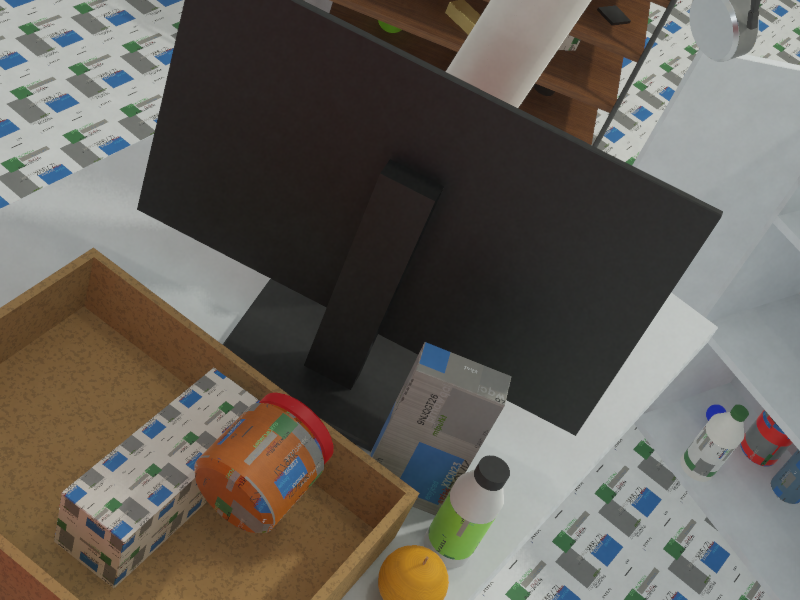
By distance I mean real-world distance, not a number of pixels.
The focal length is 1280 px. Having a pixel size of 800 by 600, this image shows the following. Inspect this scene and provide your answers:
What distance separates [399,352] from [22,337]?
1.287ft

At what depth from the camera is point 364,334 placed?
49.82 inches

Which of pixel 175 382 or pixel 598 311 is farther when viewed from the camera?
pixel 175 382

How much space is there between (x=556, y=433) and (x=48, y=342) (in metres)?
0.538

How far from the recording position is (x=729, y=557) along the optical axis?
2.316 metres

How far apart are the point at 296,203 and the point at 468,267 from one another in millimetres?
177

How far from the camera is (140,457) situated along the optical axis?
43.51 inches

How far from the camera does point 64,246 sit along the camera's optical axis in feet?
4.418

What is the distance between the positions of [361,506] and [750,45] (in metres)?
0.675

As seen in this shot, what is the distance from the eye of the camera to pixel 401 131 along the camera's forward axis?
3.730 ft

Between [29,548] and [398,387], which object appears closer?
[29,548]

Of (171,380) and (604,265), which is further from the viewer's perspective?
(171,380)

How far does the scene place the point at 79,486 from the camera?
106.8cm

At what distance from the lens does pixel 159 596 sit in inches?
43.39

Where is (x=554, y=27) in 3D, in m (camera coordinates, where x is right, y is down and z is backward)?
(0.149, -0.262, -1.234)

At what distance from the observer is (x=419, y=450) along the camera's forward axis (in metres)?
1.198

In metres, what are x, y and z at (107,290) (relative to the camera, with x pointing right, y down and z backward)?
(-0.288, -0.009, -1.261)
